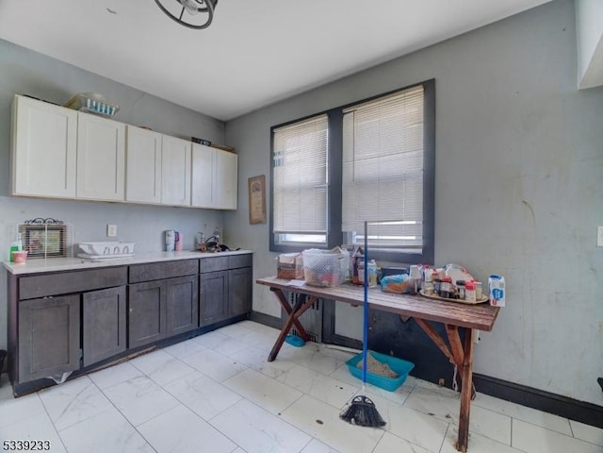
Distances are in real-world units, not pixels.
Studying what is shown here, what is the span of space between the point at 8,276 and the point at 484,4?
4.08 metres

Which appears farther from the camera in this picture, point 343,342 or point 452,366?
point 343,342

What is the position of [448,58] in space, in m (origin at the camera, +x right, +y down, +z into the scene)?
(1.19, -1.35, 2.19)

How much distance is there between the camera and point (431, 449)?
4.91ft

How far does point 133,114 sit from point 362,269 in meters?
2.96

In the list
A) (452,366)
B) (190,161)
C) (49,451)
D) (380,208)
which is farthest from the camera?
(190,161)

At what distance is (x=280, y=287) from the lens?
239 cm

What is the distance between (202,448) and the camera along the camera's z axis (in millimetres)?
1496

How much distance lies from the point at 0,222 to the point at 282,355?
8.70 feet

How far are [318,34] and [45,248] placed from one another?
9.86 feet

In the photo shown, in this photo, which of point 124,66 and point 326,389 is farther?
point 124,66

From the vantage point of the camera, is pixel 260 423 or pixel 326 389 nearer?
pixel 260 423

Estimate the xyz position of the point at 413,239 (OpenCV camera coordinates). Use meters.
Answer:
(0.97, 0.11, 2.34)

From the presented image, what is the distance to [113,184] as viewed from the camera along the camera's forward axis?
102 inches

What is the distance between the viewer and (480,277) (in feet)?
6.68

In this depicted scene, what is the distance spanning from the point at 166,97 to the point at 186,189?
1128mm

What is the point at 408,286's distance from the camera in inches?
82.8

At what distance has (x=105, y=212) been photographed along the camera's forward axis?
2.81 m

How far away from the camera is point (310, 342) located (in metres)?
2.90

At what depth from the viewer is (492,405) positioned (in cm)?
188

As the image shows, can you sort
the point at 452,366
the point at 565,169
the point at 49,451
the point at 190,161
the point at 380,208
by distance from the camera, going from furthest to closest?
the point at 190,161, the point at 380,208, the point at 452,366, the point at 565,169, the point at 49,451

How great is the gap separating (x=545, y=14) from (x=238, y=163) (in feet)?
10.7

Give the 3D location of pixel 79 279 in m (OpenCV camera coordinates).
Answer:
(-1.77, 0.42, 2.15)
